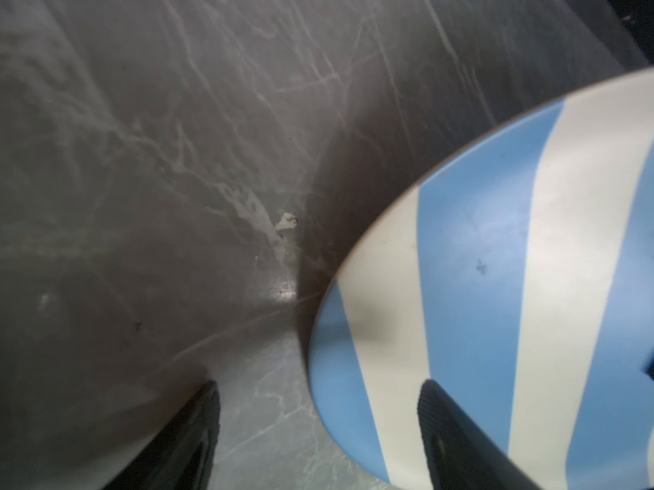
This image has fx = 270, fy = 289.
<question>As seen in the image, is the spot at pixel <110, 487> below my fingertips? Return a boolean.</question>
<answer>true</answer>
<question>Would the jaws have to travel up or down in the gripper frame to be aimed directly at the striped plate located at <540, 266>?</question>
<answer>up</answer>
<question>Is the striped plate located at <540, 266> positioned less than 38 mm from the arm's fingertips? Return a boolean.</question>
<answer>false</answer>
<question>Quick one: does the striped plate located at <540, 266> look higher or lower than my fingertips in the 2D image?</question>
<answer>higher</answer>
